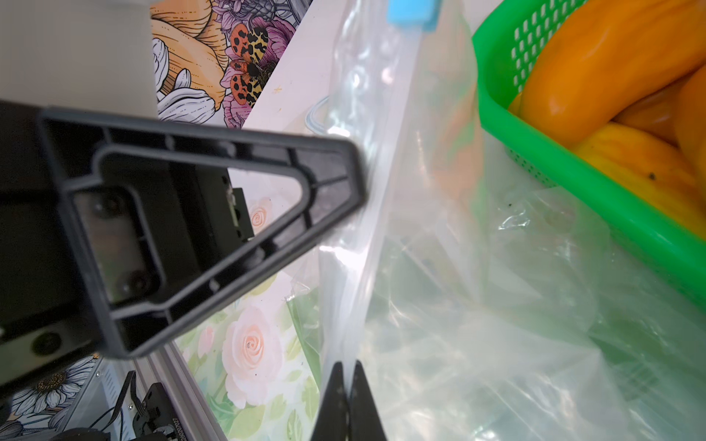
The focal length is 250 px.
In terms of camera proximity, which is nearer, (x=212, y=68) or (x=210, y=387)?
(x=210, y=387)

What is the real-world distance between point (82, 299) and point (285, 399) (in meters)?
0.26

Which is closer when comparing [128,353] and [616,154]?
[128,353]

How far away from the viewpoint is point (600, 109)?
15.3 cm

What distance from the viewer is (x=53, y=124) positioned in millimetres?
60

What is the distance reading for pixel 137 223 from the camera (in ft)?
0.24

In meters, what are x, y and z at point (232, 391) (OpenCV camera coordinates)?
(-0.146, 0.193, 0.316)

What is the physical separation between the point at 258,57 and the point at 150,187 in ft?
1.85

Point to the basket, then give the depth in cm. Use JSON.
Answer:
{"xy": [573, 184], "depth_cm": 13.2}

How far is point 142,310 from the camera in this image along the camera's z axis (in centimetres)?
6.9

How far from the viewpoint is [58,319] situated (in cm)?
6.8

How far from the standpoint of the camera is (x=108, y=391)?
1.482 feet

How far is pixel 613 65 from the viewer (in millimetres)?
143

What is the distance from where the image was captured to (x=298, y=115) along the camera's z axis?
421 mm

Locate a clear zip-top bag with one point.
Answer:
(477, 304)

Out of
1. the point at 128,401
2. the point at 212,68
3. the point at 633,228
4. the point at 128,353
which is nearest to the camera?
the point at 128,353

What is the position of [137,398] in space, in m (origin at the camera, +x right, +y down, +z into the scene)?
(-0.319, 0.238, 0.376)

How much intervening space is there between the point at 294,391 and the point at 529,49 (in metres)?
0.38

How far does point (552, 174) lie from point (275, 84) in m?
0.49
